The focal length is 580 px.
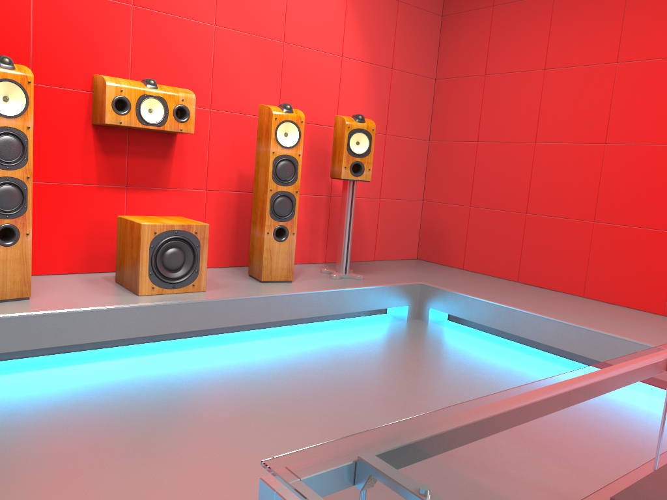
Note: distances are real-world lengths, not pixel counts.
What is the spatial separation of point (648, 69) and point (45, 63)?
3.40 m

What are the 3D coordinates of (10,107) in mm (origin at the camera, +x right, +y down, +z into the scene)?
(-1365, -605, 2443)

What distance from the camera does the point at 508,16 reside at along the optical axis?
13.8ft

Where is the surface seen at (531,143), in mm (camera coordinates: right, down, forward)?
(1397, -752, 4081)

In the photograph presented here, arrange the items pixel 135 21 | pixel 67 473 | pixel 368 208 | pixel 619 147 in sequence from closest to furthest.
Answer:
pixel 67 473 < pixel 135 21 < pixel 619 147 < pixel 368 208

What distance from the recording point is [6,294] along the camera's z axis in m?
2.53

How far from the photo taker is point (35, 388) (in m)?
2.26

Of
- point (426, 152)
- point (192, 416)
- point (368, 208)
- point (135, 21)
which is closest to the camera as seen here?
point (192, 416)

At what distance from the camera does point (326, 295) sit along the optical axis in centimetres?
335

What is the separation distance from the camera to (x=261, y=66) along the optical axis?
374 centimetres

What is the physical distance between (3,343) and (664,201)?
3517 millimetres

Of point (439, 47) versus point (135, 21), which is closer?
point (135, 21)

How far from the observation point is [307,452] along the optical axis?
0.51 metres

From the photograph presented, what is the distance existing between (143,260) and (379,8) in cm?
266

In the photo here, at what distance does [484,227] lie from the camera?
440 centimetres

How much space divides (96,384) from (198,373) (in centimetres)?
43

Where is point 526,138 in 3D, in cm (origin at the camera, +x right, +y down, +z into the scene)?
(137, -79, 411)

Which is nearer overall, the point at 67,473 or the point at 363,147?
the point at 67,473

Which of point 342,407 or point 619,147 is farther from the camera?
point 619,147

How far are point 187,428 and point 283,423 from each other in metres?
0.34

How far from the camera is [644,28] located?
3473mm

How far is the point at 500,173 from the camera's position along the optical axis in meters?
4.28

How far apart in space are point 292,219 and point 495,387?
1.49 metres
